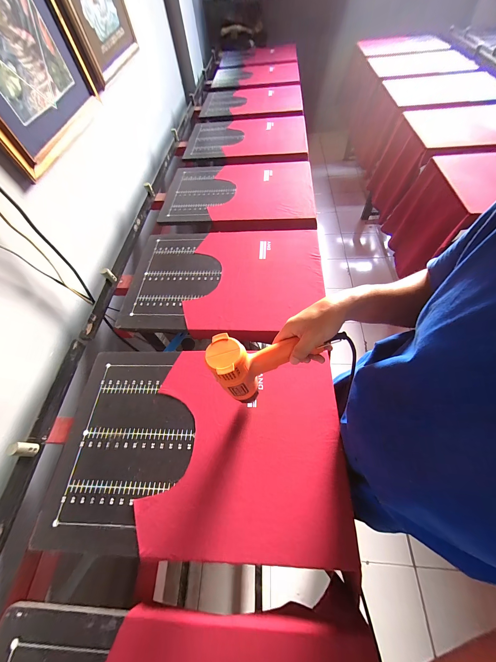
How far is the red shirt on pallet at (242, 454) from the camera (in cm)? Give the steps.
Edges: (133, 502), (350, 502)
Real size: about 45.2 cm
Size in the image = 350 - 133 = 217 px
Focal length: about 230 px
Distance = focal length * real size / size in the image = 230 * 45.2 / 217 = 47.9 cm
